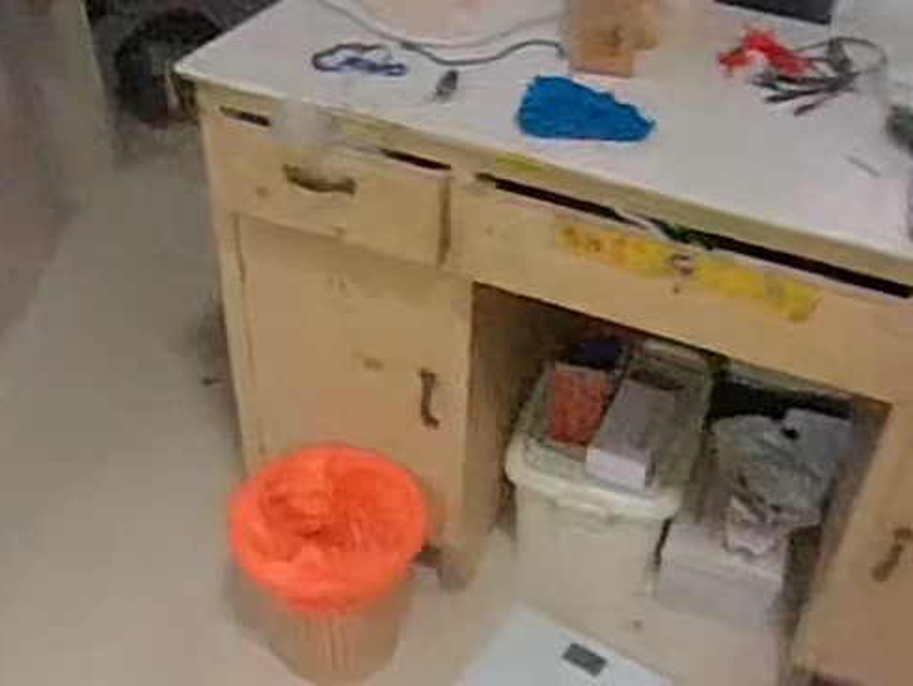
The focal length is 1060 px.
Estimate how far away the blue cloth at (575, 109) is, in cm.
124.4
